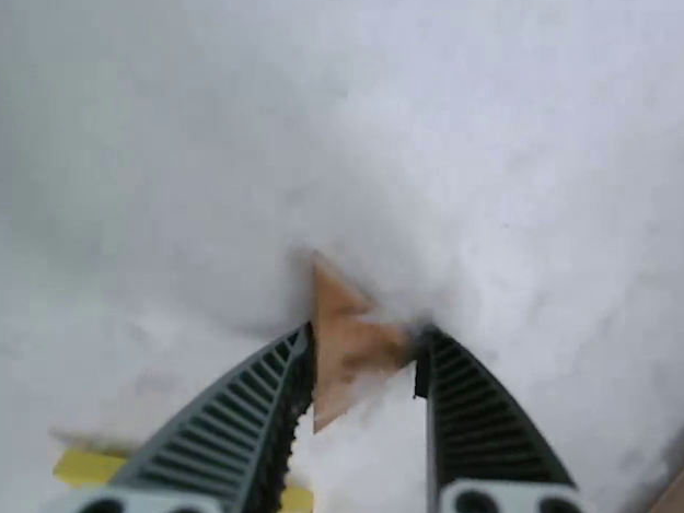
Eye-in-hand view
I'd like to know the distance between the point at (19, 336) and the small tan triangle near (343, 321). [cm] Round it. roughly 8 centimetres
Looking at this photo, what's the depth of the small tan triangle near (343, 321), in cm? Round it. roughly 11 centimetres
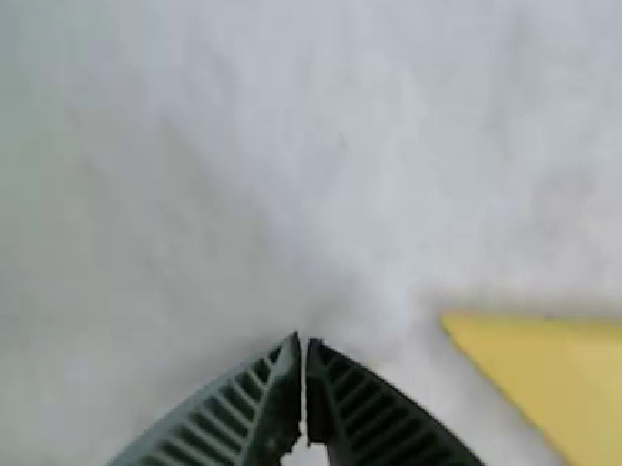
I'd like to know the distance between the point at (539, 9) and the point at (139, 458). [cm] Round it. roughly 9 centimetres
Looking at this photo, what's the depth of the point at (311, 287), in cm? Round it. roughly 12 centimetres
